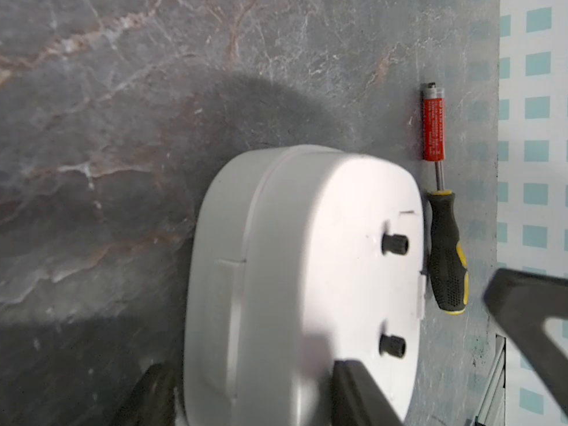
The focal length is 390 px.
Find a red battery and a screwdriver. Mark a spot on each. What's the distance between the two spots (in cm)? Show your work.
Red battery: at (432, 93), depth: about 27.0 cm
Screwdriver: at (447, 266), depth: about 27.9 cm
Difference in the image plane: about 11.6 cm
Depth difference = 27.9 - 27.0 = 0.9 cm
Straight-line distance = sqrt(difference in the image plane^2 + depth difference^2) = sqrt(11.6^2 + 0.9^2) = 11.6 cm
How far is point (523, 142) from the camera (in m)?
0.573
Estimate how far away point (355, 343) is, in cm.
10.5
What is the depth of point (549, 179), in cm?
55.6
